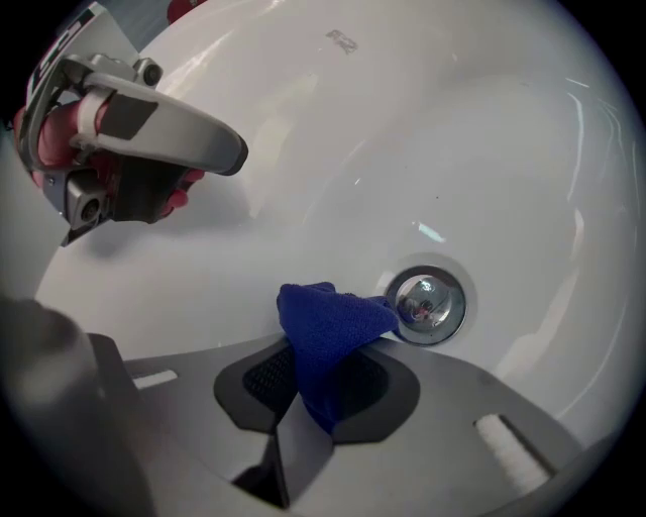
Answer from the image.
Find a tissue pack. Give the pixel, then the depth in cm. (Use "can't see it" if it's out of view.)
can't see it

What's the depth of the blue cloth in this frame? (Use "can't see it" if it's out of view.)
7.9 cm

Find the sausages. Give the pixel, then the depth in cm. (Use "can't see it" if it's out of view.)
can't see it

